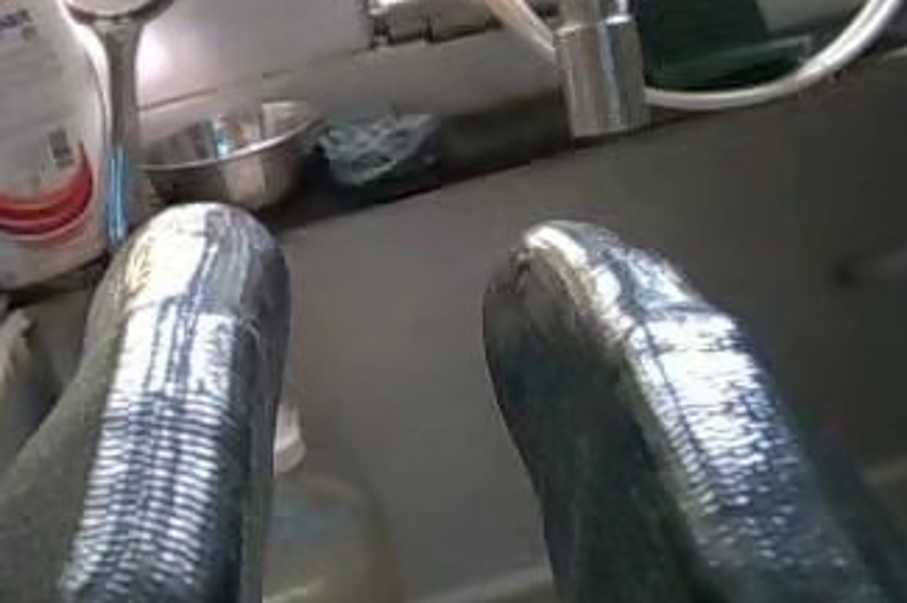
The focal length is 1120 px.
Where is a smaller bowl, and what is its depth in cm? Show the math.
Position in the image: (241, 160)
Opposite edges: (157, 187), (317, 138)
Size in the image = sqrt((317 - 157)^2 + (187 - 138)^2) = 167 px
Actual size ≈ 7.6 cm
Depth = focal length * actual size / size in the image = 1120 * 7.6 / 167 = 51.0 cm
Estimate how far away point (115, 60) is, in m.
0.503
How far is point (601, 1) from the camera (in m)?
0.322
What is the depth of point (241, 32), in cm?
53.4
